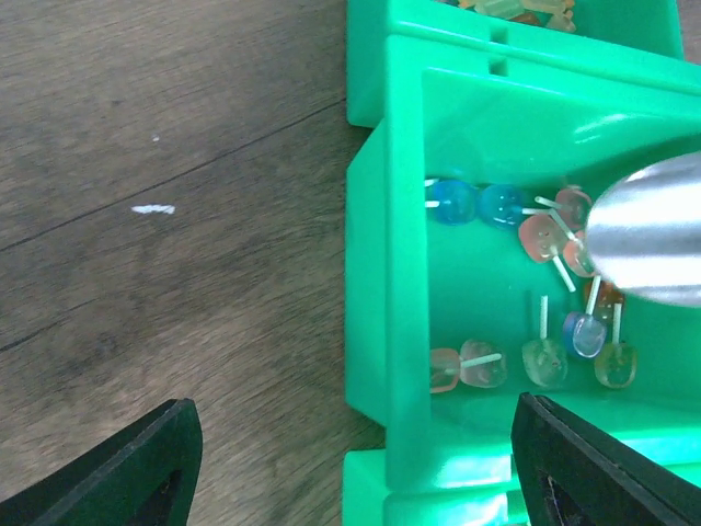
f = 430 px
> depth from camera for the spot at pixel (x=303, y=59)
A) 0.195 m
B) 0.863 m
C) 0.093 m
D) 0.410 m
A)
> depth from camera for the spot at pixel (x=484, y=243)
A) 0.204 m
B) 0.085 m
C) 0.132 m
D) 0.317 m
A)
> depth from camera for the spot at pixel (x=307, y=161)
A) 0.189 m
B) 0.315 m
A)
> depth from camera for the spot at pixel (x=298, y=420)
A) 0.173 m
B) 0.492 m
C) 0.830 m
D) 0.292 m
A)
> depth from camera for the spot at pixel (x=21, y=488)
A) 0.144 m
B) 0.279 m
A)
